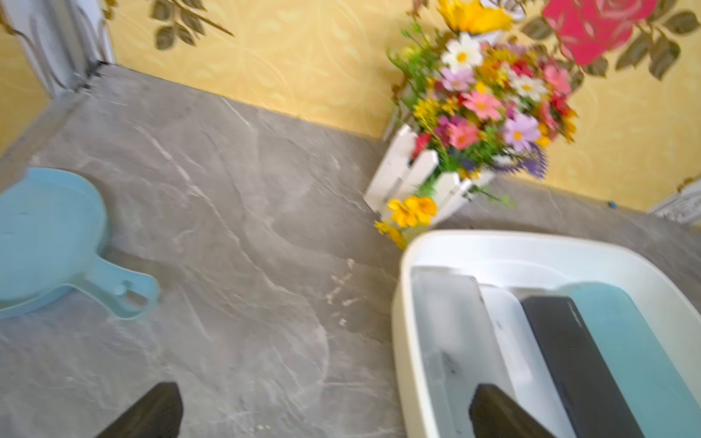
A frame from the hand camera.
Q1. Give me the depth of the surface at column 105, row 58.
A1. approximately 42.8 centimeters

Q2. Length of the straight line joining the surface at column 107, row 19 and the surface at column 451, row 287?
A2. approximately 54.0 centimeters

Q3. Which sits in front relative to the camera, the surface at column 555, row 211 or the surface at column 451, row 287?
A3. the surface at column 451, row 287

